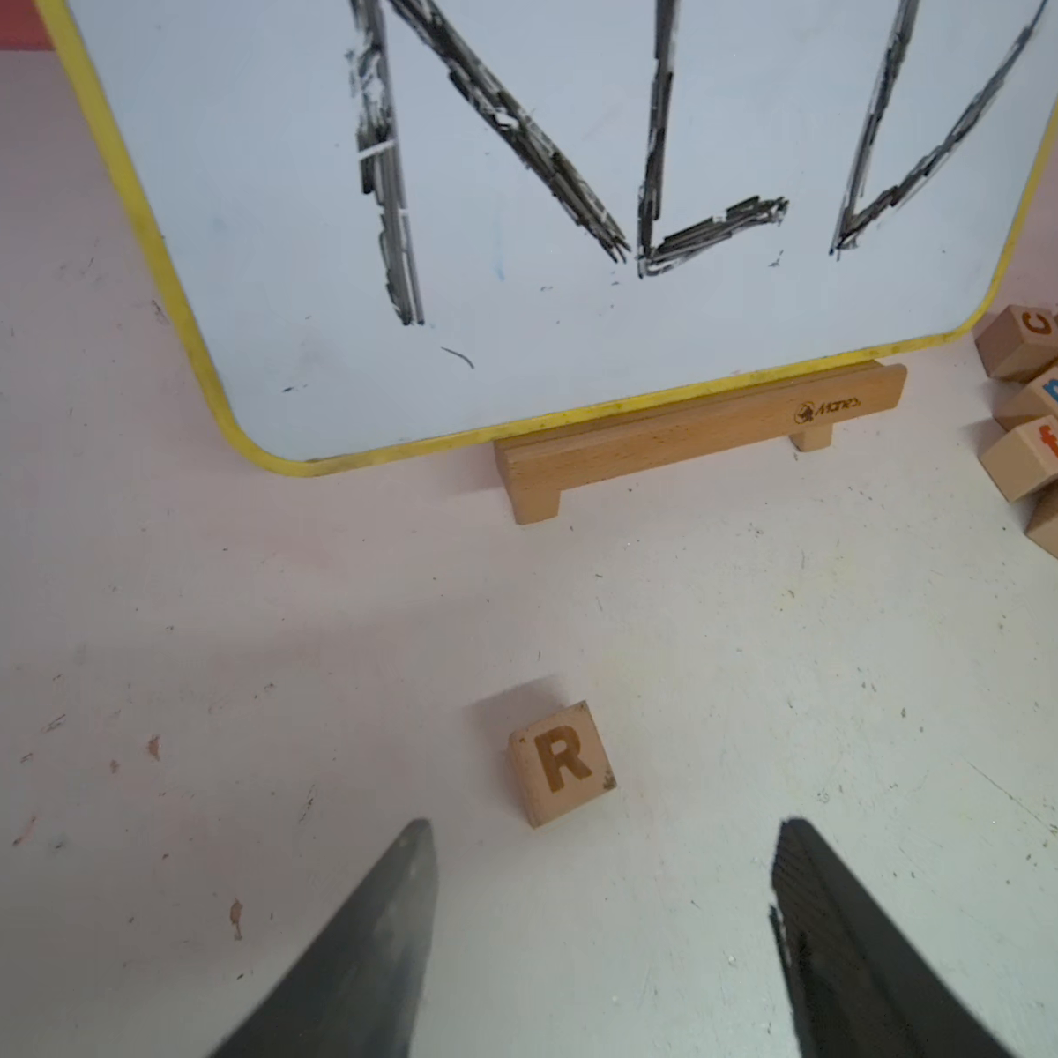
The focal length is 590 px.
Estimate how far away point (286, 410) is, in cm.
19.3
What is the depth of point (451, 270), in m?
0.190
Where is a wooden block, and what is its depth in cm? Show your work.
Position in the image: (558, 755)
Edge pixels: (518, 781), (603, 747)
Size in pixels = sqrt((603 - 518)^2 + (781 - 747)^2) = 92 px
Actual size ≈ 3.0 cm
Depth = focal length * actual size / size in pixels = 590 * 3.0 / 92 = 19.2 cm
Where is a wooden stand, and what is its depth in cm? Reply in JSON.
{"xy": [563, 457], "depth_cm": 22.0}
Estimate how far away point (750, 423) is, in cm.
25.0
